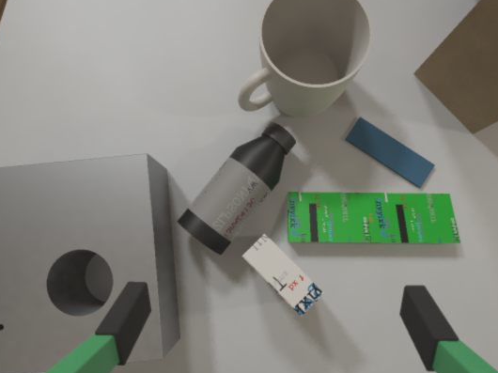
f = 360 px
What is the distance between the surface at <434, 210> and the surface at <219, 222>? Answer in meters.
0.205 metres.
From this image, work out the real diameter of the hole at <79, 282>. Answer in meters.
0.051 metres.
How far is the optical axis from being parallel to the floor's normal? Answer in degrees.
9 degrees.
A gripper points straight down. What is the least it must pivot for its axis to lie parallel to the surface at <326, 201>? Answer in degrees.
71 degrees.
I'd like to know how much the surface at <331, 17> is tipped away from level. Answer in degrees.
86 degrees.
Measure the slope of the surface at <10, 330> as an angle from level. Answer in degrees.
0 degrees.
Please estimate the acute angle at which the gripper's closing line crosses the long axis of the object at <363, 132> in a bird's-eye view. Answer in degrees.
33 degrees.
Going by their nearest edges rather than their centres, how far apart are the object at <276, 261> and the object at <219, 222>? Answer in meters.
0.016 metres.
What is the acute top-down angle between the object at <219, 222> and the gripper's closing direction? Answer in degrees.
52 degrees.
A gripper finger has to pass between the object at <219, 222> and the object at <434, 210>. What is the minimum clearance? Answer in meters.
0.019 metres.
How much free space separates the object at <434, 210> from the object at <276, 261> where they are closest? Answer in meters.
0.012 metres.
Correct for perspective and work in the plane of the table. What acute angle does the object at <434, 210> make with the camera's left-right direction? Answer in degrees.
1 degree.
